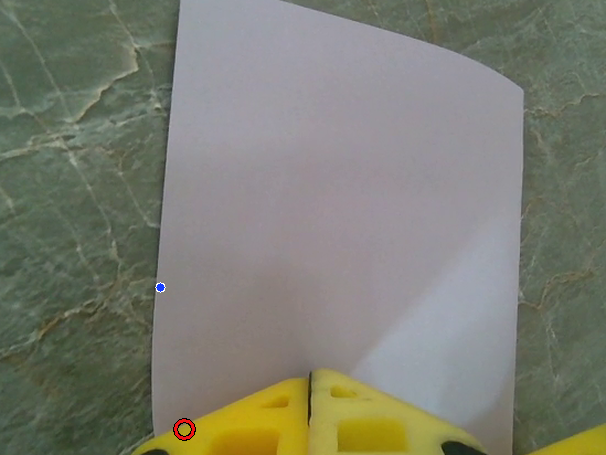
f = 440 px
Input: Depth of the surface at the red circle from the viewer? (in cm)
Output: 6.8
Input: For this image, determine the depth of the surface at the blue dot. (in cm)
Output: 8.3
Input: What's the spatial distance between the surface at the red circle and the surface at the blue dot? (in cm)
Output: 2.6
